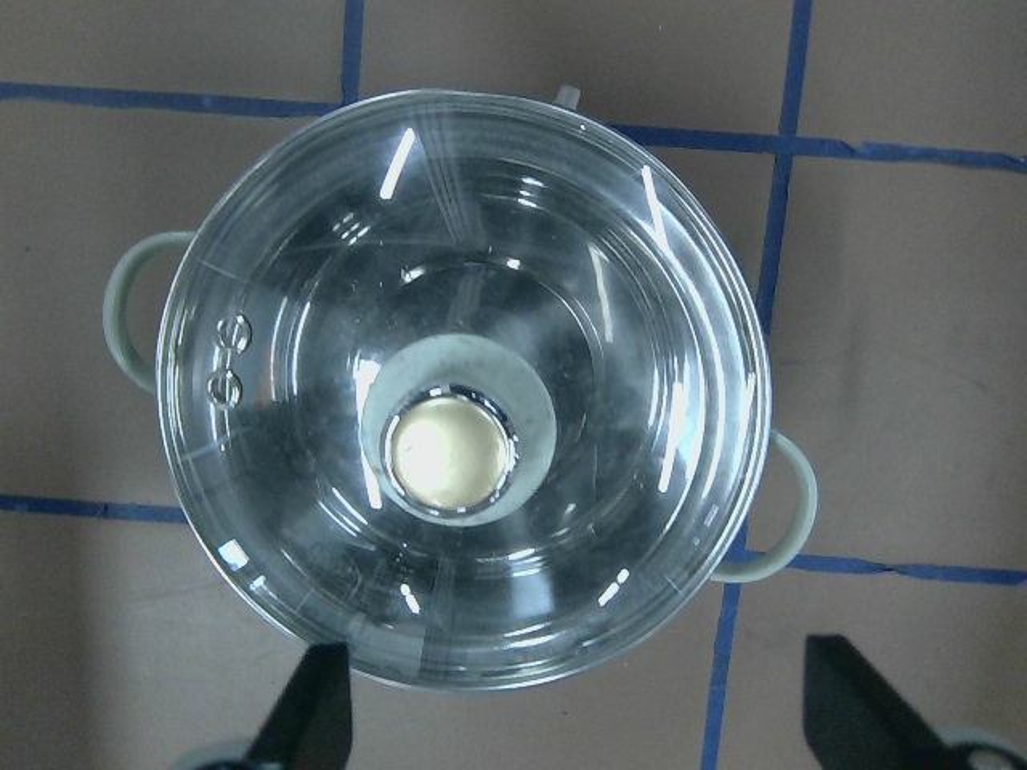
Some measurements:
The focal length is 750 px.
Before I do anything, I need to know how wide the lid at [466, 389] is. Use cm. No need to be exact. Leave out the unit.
24
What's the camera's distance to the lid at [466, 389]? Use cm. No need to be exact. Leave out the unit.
24
